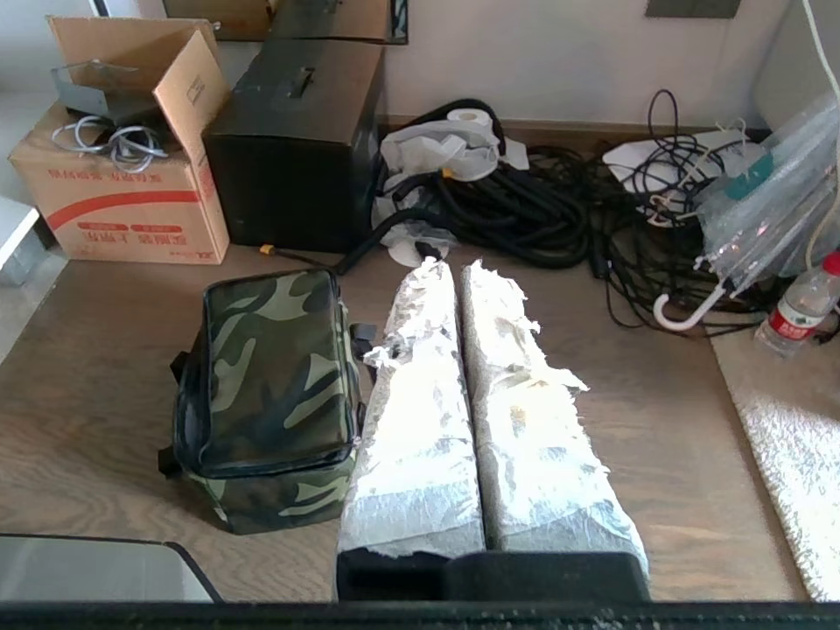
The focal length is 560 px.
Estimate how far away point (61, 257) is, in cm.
109.7
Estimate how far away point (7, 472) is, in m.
0.812
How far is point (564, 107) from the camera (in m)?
1.279
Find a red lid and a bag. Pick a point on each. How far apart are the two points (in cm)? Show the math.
Red lid: pixel (837, 263), depth ≈ 79.2 cm
Bag: pixel (269, 409), depth ≈ 68.8 cm
Gap across the image ≈ 81.0 cm
Depth gap = 79.2 - 68.8 = 10.4 cm
Total distance = √(gap across the image² + depth gap²) = √(81.0² + 10.4²) = 81.7 cm
